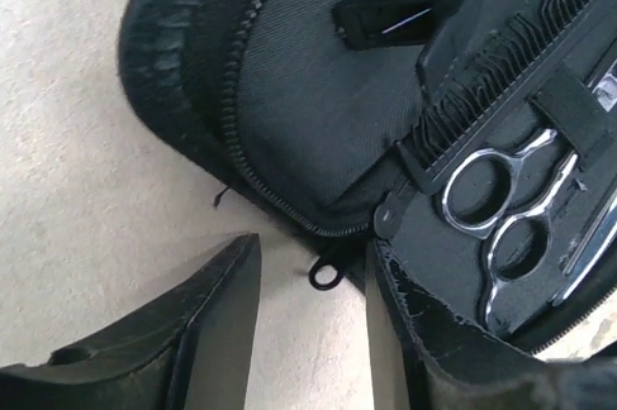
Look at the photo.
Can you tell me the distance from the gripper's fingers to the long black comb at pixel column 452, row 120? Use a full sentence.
The gap from the gripper tips to the long black comb at pixel column 452, row 120 is around 52 millimetres.
